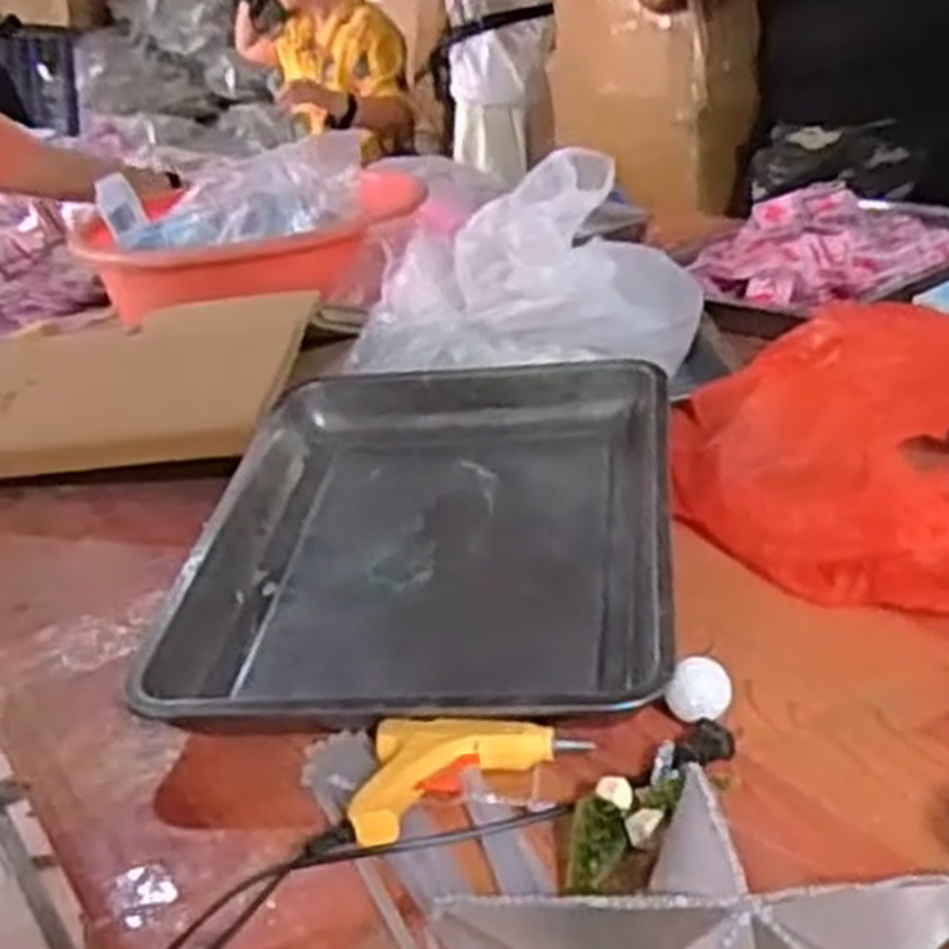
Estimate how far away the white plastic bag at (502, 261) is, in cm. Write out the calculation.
Endpoints: (371, 308), (703, 312)
True size ≈ 31.3 cm
Size in the image = √((703 − 371)² + (312 − 308)²) = 332 px
Focal length ≈ 1220 px
Distance = focal length × true size / size in the image = 1220 × 31.3 / 332 = 115.0 cm
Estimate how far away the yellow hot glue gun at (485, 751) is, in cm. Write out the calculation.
Endpoints: (361, 847), (585, 743)
True size ≈ 13.9 cm
Size in the image = √((585 − 361)² + (847 − 743)²) = 247 px
Distance = focal length × true size / size in the image = 1220 × 13.9 / 247 = 68.7 cm
